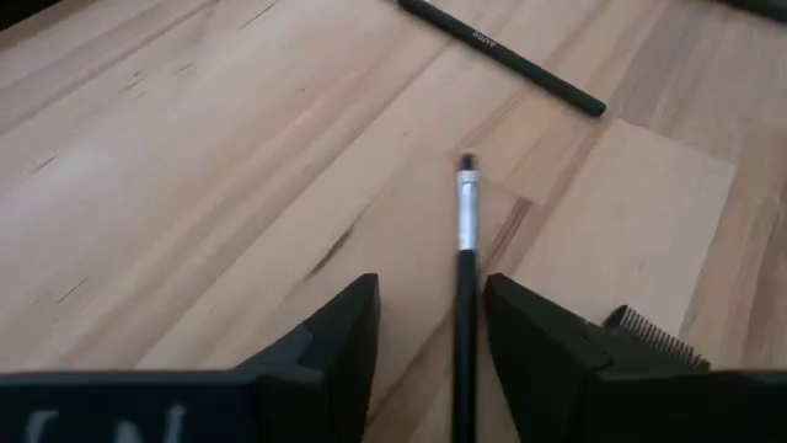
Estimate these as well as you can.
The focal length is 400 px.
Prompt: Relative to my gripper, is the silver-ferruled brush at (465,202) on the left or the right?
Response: Right

